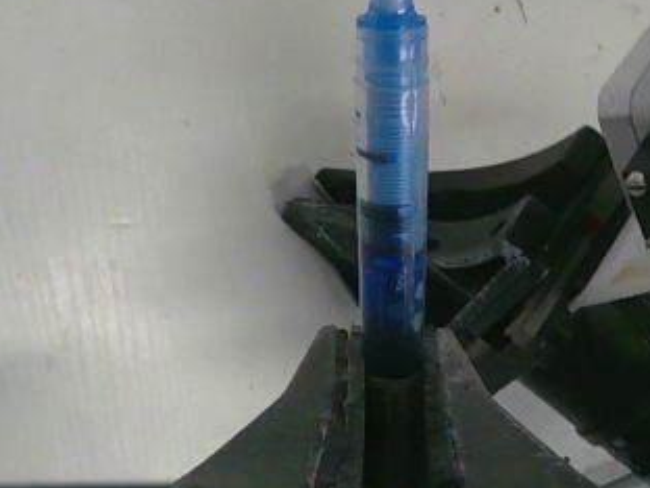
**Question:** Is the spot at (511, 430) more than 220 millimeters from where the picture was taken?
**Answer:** no

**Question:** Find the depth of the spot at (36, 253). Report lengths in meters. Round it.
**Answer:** approximately 0.28 meters

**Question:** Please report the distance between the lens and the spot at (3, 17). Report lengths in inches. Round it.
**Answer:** approximately 11 inches

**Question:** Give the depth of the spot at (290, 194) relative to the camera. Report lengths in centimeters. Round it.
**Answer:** approximately 33 centimeters

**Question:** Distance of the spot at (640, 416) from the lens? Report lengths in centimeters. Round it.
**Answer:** approximately 25 centimeters

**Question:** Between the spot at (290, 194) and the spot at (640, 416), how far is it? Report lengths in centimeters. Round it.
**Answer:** approximately 16 centimeters

